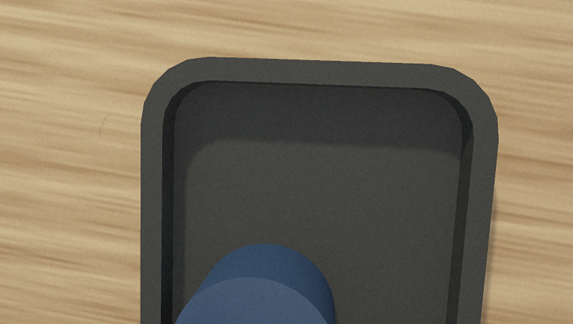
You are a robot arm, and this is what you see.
Q1. Give the depth of the tray at pixel (x=321, y=181) relative to the camera.
A1. 13.8 centimetres.

Q2. Give the depth of point (x=202, y=123) relative to the camera.
A2. 13.9 centimetres.

Q3. Give the depth of point (x=37, y=140) relative to the camera.
A3. 14.8 centimetres.

Q4. Give the depth of point (x=439, y=138) relative to the camera.
A4. 13.3 centimetres.

Q5. Give the depth of point (x=1, y=274) relative to the camera.
A5. 15.5 centimetres.

Q6. Give the depth of point (x=86, y=79) relative to the camera.
A6. 14.4 centimetres.

Q7. Say the depth of point (x=403, y=64).
A7. 12.1 centimetres.

Q8. What depth does the camera see point (x=221, y=148) at?
A8. 13.9 centimetres.

